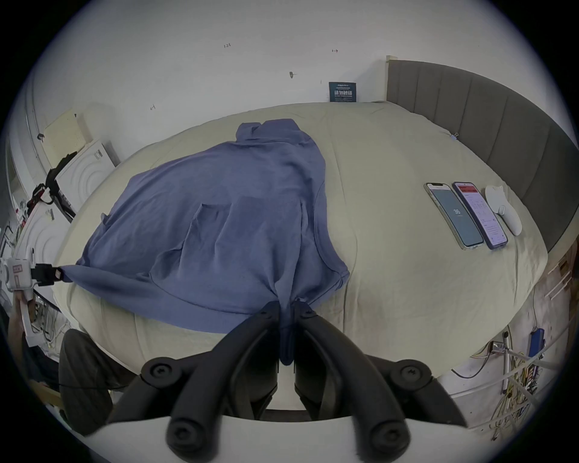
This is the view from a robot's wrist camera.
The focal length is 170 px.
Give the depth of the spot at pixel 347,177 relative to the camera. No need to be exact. 28 centimetres.
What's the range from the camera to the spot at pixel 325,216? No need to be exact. 22 centimetres.
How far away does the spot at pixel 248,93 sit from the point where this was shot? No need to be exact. 80 centimetres.
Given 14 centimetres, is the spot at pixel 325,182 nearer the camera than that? Nope.
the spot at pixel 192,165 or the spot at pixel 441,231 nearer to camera The spot at pixel 441,231.
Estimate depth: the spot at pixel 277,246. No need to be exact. 19 centimetres.
